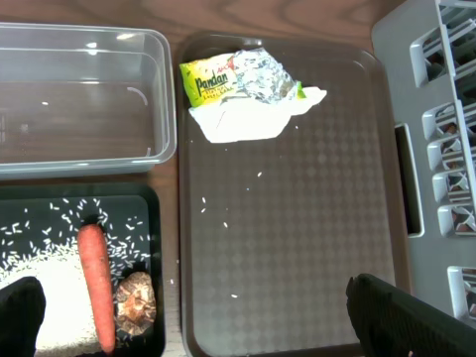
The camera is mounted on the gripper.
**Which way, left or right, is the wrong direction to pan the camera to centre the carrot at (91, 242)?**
Right.

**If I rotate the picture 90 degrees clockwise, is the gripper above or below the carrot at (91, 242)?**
Below.

